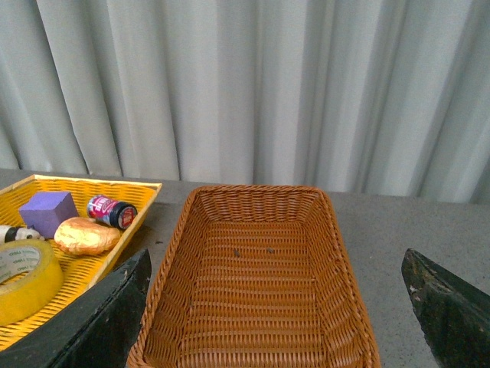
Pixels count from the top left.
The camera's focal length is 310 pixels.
Relative to my fingers, the tape is on my left.
The fingertips would draw even with the dark brown woven wicker basket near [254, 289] after a forward move of 21.2 cm.
The tape sits 37.0 cm from the camera.
For pointing at the tape, the required shift in the wrist image is down.
